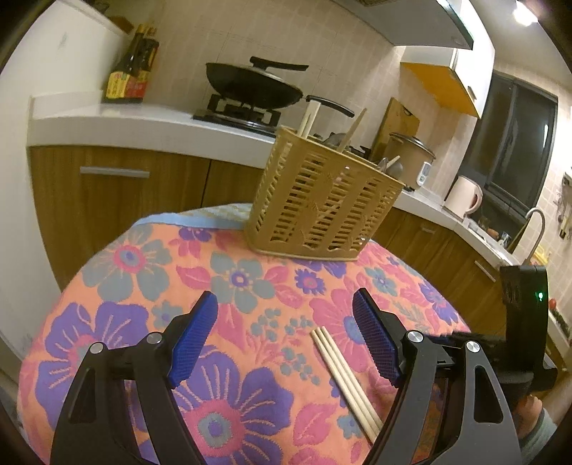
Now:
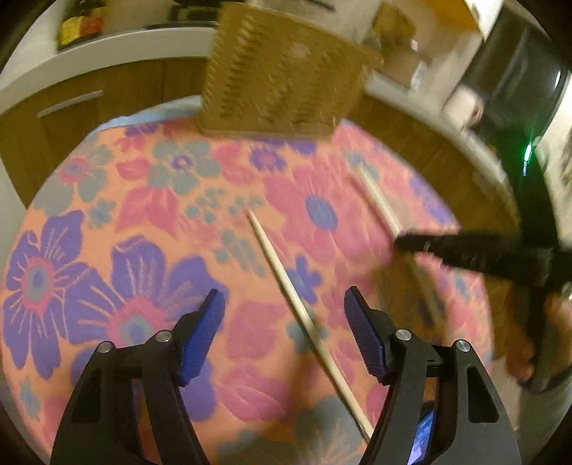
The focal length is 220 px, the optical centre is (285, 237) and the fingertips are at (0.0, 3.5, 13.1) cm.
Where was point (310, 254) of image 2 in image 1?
[350, 364]
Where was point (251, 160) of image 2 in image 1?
[298, 283]
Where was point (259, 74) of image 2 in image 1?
[309, 206]
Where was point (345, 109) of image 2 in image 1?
[372, 234]
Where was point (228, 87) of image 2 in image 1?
[282, 214]
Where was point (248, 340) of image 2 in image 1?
[309, 431]
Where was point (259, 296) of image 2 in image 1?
[317, 399]
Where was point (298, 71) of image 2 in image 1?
[340, 204]
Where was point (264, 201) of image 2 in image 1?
[312, 322]
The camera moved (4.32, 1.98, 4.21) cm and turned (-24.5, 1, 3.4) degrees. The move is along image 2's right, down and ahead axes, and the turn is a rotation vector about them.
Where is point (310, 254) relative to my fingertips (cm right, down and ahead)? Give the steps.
Match in image 1: (350, 364)
Lens distortion: too large to triangulate
Estimated depth: about 16.6 cm
Right of the camera = (x - centre x) * depth / focal length = (310 - 285) * 16.6 / 220 = 1.9 cm
Down from the camera = (y - centre y) * depth / focal length = (254 - 237) * 16.6 / 220 = 1.3 cm
Offset = (right, down, depth) - fingertips = (1.9, 1.3, 16.6) - (0.0, 3.5, 13.1) = (1.9, -2.2, 3.5) cm
Is that point where the fingertips would close? no
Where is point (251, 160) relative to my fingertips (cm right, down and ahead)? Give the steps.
Match in image 1: (298, 283)
Lens distortion: small
Corrected for the turn = (298, 283) rotated by (24.5, -1, -3.4) degrees = (294, 187)
Parallax in x = 294 - 251 = 43 px
Pixels from centre = 294 - 285 = 9 px
Depth = (focal length * move right - pixels from centre * move ahead) / parallax = (220 * 4.32 - 9 * 4.21) / 43 = (950.4 - 37.89) / 43 = 912.51 / 43 = 21.2 cm
Right of the camera: about -3.5 cm
Down from the camera: about -7.8 cm
Offset = (right, down, depth) - fingertips = (-3.5, -7.8, 21.2) - (0.0, 3.5, 13.1) = (-3.5, -11.3, 8.1) cm
Is that point where the fingertips would close? no
